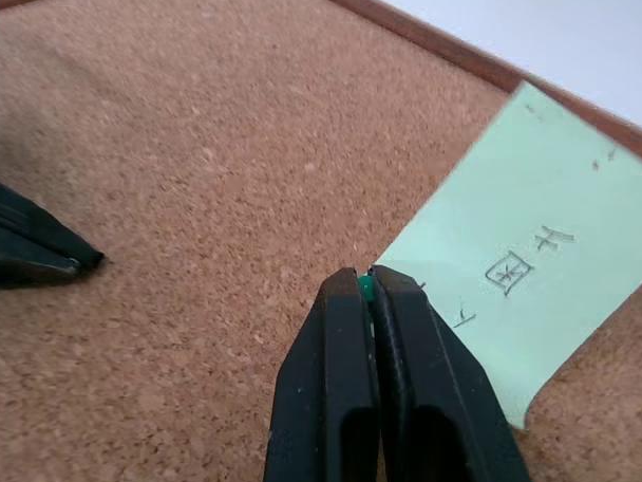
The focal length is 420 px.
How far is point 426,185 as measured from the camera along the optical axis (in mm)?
142

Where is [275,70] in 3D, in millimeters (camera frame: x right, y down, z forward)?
(-20, -74, 181)

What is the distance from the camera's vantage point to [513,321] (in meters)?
0.10

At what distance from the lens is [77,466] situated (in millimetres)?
87

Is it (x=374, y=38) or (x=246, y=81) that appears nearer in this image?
(x=246, y=81)

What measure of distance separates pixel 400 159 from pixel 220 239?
7.0 cm

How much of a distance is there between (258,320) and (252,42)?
0.14m

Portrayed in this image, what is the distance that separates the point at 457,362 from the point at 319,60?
15.8 centimetres

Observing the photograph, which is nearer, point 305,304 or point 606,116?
point 305,304

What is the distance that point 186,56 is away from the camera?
0.605 feet

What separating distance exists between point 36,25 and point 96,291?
6.29 inches

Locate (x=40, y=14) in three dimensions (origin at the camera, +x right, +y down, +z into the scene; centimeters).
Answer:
(-13.7, -11.1, 20.2)

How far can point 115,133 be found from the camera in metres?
0.15

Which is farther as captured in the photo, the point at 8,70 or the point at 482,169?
the point at 8,70

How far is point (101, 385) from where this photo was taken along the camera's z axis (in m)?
0.10

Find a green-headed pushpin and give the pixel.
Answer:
[363,290]

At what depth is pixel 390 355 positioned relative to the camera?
0.07 m

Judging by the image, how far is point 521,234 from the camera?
4.01 inches
